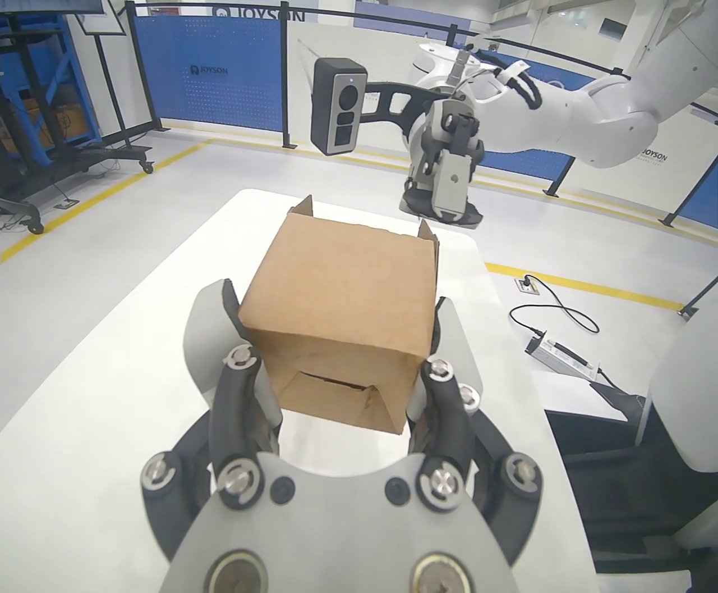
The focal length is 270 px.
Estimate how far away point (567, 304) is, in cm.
149.8
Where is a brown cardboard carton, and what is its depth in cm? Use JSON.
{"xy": [347, 287], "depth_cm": 11.5}
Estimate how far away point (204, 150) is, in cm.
258.4
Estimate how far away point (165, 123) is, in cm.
293.7
